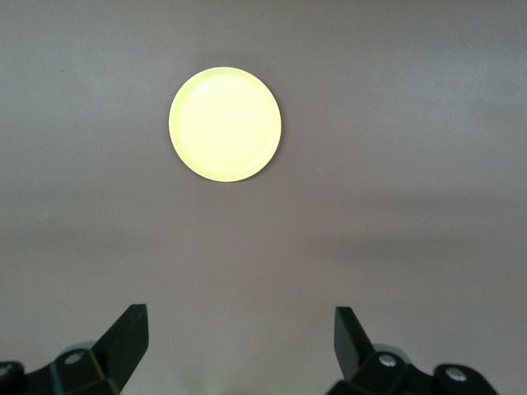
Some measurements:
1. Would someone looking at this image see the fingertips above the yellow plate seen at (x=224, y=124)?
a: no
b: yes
a
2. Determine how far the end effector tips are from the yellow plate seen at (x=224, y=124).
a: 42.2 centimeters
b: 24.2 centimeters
a
